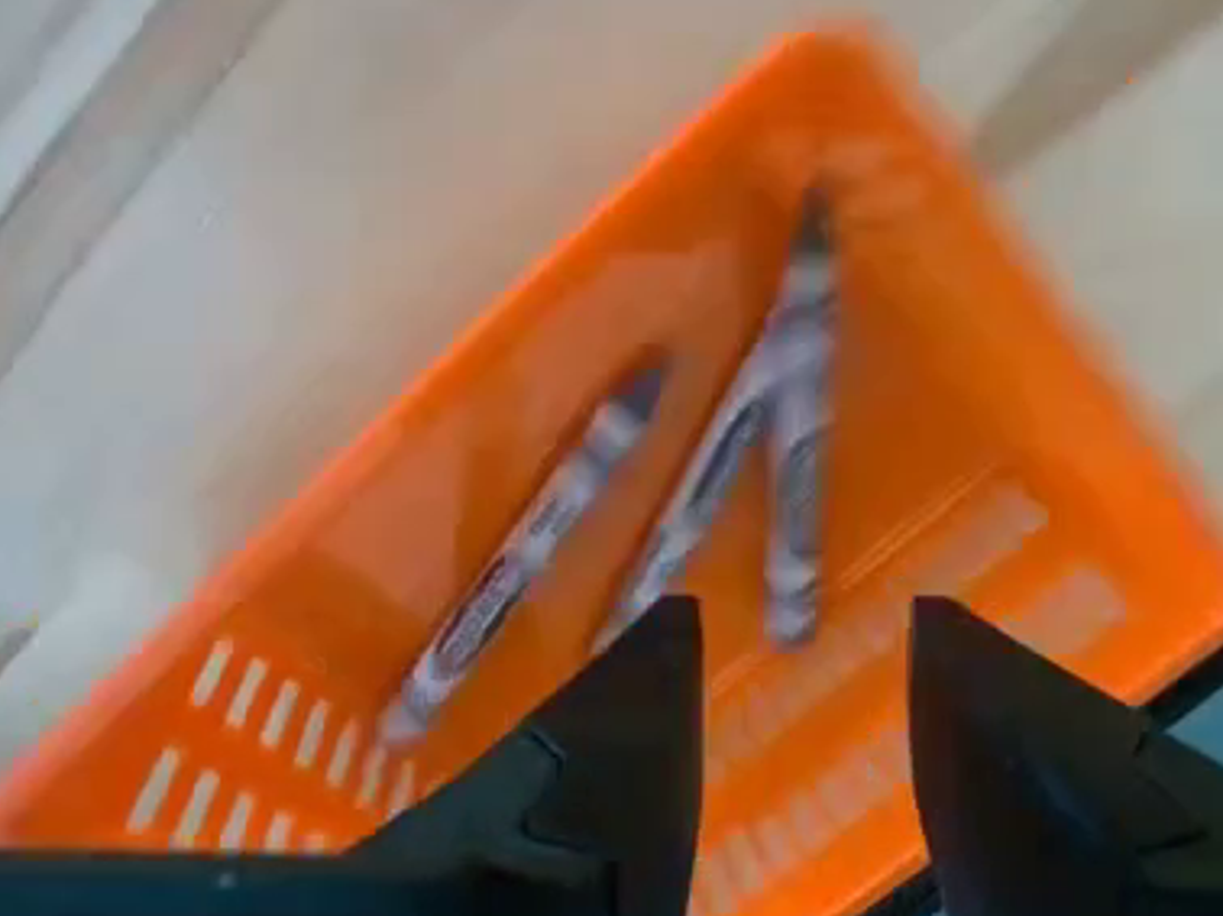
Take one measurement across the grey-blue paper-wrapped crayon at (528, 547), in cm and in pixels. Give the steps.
Real size ≈ 9.1 cm
Opposite edges: (389, 739), (661, 365)
Size in pixels = √((661 - 389)² + (739 - 365)²) = 462 px
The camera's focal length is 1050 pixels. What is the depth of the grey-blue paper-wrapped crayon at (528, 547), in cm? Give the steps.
Depth = focal length × real size / size in pixels = 1050 × 9.1 / 462 = 20.7 cm
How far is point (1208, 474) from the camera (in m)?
0.23
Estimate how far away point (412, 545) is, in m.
0.19
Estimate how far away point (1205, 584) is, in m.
0.16
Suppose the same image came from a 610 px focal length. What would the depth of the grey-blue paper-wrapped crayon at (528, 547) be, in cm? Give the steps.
Depth = focal length × real size / size in pixels = 610 × 9.1 / 462 = 12.0 cm
